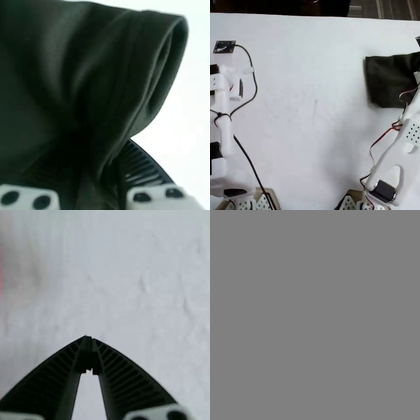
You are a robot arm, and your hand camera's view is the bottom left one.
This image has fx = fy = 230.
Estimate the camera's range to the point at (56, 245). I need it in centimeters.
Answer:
approximately 16.6 centimeters
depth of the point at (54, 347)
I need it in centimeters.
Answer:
approximately 18.6 centimeters
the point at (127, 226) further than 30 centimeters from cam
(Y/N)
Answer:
N
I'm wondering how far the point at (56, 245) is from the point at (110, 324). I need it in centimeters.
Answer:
approximately 7.1 centimeters
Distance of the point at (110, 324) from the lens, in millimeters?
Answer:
approximately 180 millimeters
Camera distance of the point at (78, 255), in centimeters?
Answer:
approximately 16.8 centimeters
